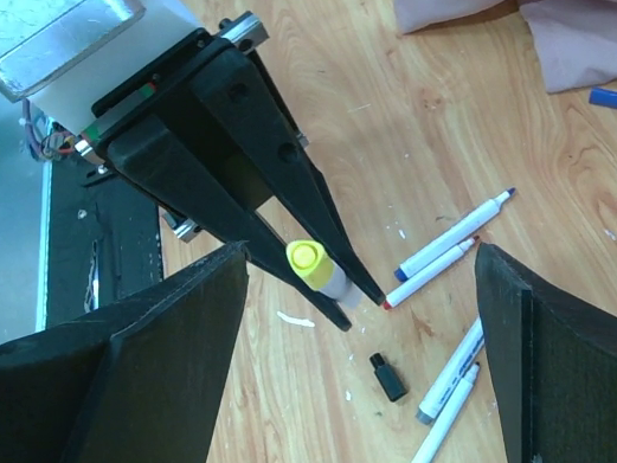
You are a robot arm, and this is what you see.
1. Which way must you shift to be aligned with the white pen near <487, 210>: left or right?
Right, that's it.
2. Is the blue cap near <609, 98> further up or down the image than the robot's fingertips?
The blue cap near <609, 98> is further up in the image.
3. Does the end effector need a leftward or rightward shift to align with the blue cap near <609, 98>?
Right.
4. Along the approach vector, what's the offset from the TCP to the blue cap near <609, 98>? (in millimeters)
Close to 230 mm.
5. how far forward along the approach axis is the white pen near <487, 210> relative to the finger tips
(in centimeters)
The white pen near <487, 210> is 15.5 cm ahead.
